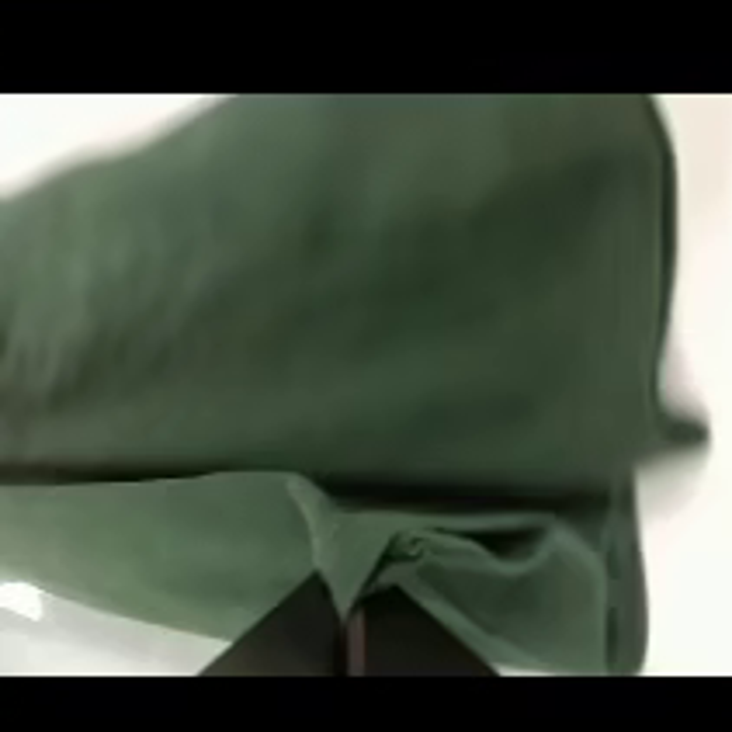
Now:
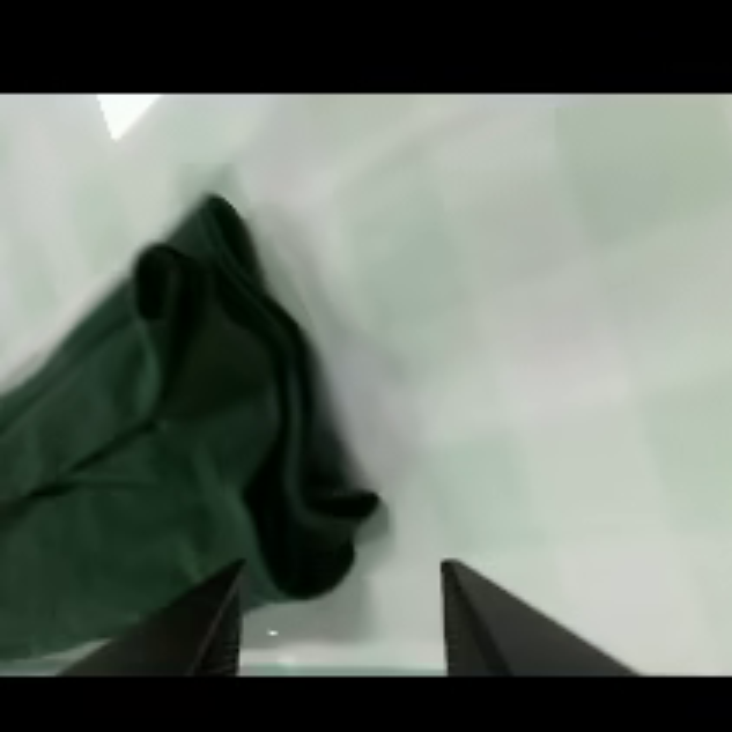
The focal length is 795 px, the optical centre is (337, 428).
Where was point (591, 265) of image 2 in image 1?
out of view
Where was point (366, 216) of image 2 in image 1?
out of view
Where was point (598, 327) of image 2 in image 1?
out of view
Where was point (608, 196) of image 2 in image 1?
out of view
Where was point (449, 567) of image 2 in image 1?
on the gripper
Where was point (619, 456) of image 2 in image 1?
out of view
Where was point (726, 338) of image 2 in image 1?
out of view
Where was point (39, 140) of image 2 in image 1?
out of view
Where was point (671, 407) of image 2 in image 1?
out of view
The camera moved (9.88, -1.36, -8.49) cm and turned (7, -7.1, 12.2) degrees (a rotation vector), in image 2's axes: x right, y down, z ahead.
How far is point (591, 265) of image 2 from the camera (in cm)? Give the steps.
In image 1: out of view, so can't triangulate
Estimated depth ≈ 22.8 cm
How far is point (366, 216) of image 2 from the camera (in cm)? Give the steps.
In image 1: out of view, so can't triangulate
Estimated depth ≈ 28.3 cm
